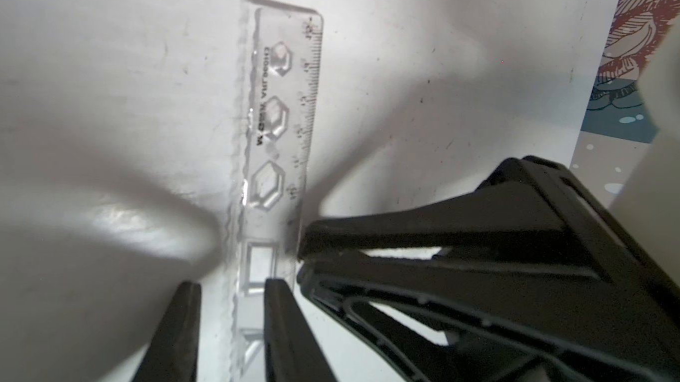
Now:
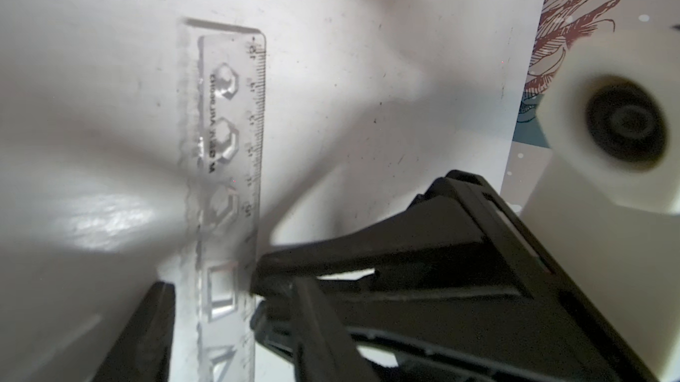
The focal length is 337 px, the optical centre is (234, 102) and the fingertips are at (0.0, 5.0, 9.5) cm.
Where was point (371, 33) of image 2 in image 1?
[419, 3]
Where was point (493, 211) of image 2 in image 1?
[573, 197]
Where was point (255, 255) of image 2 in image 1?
[298, 233]
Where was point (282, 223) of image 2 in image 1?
[327, 200]
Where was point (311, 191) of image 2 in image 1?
[352, 173]
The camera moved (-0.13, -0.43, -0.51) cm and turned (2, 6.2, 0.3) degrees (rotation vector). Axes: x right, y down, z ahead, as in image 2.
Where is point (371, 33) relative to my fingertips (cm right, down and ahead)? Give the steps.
Same point in image 1: (419, 3)
Lens distortion: small, but non-square pixels can throw off triangulation
Depth by eye ≈ 15.1 cm
Right of the camera ≈ 6.2 cm
Down from the camera ≈ -2.9 cm
From the fingertips = (right, down, depth) - fingertips = (6.2, -2.9, 15.1) - (0.0, 5.0, 9.5) = (6.2, -7.9, 5.6) cm
Between the fingers? no
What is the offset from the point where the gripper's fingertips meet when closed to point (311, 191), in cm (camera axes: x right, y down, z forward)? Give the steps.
Same point in image 1: (352, 173)
Lens distortion: small
Without the rotation = (352, 173) rotated by (-2, -6.2, -0.3) degrees = (314, 182)
Disparity in y = 182 - 191 = -9 px, too small to triangulate
Depth by eye ≈ 14.2 cm
Right of the camera ≈ 3.3 cm
Down from the camera ≈ 3.5 cm
From the fingertips = (right, down, depth) - fingertips = (3.3, 3.5, 14.2) - (0.0, 5.0, 9.5) = (3.3, -1.5, 4.7) cm
Between the fingers? no
